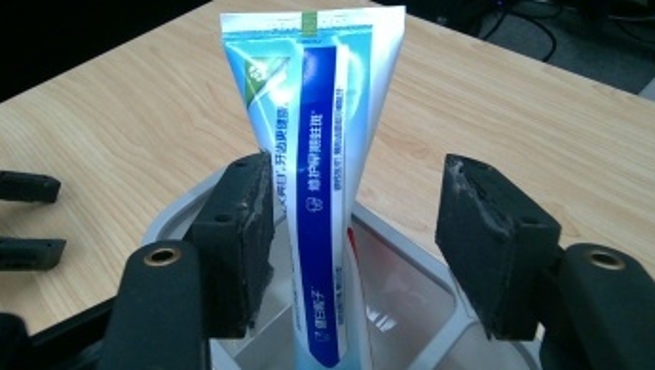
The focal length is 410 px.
1. What's the z-distance of the spot at (x=475, y=69) from the camera? Roughly is fine. Reply in plain English.
The image puts the spot at (x=475, y=69) at a depth of 40 centimetres.
2. How far is the spot at (x=88, y=200) away from the spot at (x=192, y=274)? Roughly is fine. Reply in plain English.
The segment joining the spot at (x=88, y=200) and the spot at (x=192, y=274) has a length of 31 centimetres.
3. Who is nearer to the camera, the white compartmented holder near (x=179, y=217) or the spot at (x=147, y=219)? Reply in plain English.
Looking at the white compartmented holder near (x=179, y=217) and the spot at (x=147, y=219), the camera sits closer to the white compartmented holder near (x=179, y=217).
4. Can you tell if the spot at (x=593, y=152) is closer to the camera than the spot at (x=63, y=54)? Write 1 for yes and 0 for no.
1
5. What's the length of the vector from the spot at (x=475, y=69) to the white compartmented holder near (x=179, y=217)? Roughly is fine. Reply in plain English.
distance from the spot at (x=475, y=69) to the white compartmented holder near (x=179, y=217) is roughly 33 centimetres
